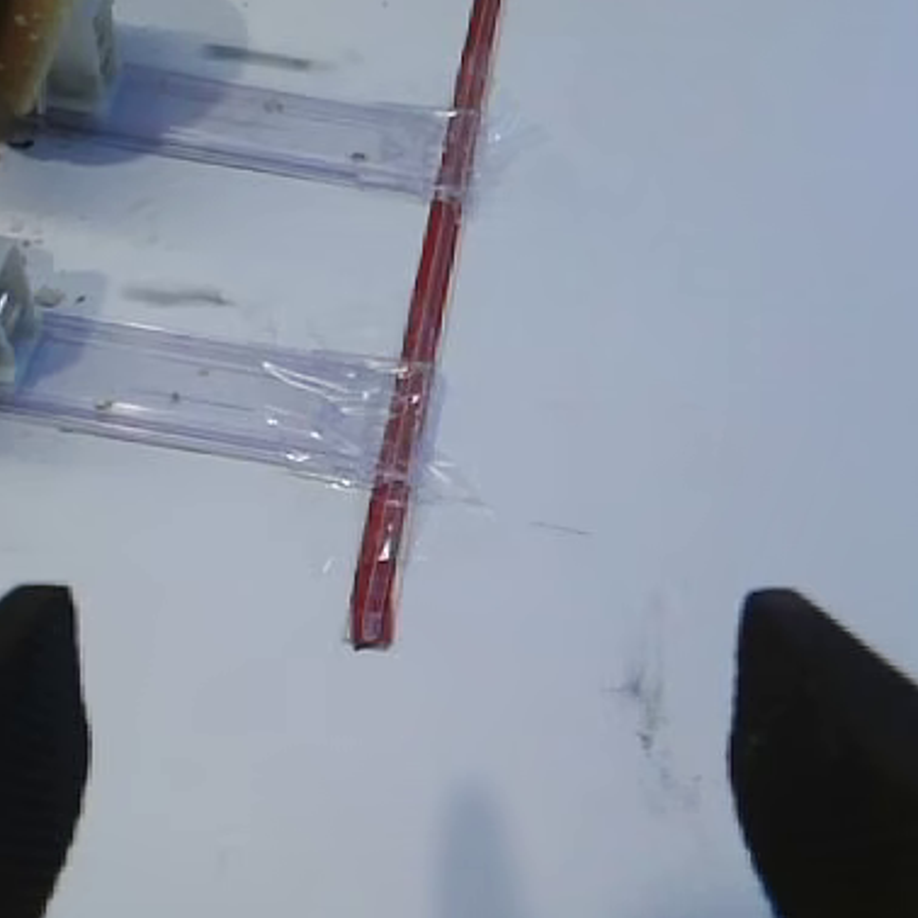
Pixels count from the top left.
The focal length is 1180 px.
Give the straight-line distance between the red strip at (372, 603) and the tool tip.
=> 186mm.
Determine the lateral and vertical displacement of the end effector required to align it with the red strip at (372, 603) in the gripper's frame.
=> 8mm to the left, 97mm down.
